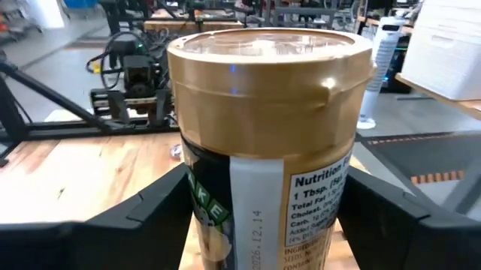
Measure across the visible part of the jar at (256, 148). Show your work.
Actual size: about 5.0 cm
Opposite edges: (183, 148), (352, 148)
Size in pixels = 352 - 183 = 169 px
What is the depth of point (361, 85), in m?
0.061
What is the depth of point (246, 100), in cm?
5.6
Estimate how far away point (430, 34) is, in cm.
90.6
